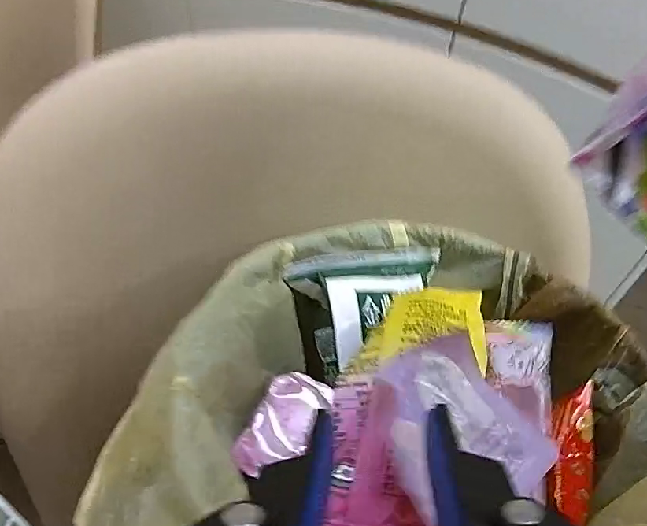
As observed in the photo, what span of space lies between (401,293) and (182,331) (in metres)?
0.107

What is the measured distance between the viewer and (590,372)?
8.28 inches

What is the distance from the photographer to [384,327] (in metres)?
0.208

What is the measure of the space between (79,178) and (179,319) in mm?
89

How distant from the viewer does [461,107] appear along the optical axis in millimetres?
233

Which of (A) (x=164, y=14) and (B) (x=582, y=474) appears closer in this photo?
(B) (x=582, y=474)

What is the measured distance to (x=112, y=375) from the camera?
9.38 inches

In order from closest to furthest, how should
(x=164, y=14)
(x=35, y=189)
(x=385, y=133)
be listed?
(x=35, y=189) < (x=385, y=133) < (x=164, y=14)

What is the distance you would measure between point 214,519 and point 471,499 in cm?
4.7

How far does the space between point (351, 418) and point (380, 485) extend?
0.028 m

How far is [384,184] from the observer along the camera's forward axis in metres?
0.244

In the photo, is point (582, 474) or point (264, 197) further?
point (264, 197)

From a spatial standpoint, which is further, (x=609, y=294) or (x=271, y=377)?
(x=609, y=294)

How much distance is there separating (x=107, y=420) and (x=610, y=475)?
26.1cm

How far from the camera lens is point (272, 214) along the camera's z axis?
23.8 centimetres

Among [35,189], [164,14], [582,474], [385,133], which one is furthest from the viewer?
[164,14]

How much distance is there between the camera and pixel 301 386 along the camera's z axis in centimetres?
19.9

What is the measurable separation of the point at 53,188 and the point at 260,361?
0.126 m

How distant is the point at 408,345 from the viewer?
196mm

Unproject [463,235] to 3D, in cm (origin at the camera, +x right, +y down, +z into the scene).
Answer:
(7.6, -1.6, 25.6)

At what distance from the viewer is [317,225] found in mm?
247

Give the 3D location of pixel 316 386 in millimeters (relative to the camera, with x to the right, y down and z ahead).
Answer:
(-3, 51, 199)

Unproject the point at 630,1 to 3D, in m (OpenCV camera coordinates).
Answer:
(0.359, -0.333, 0.441)
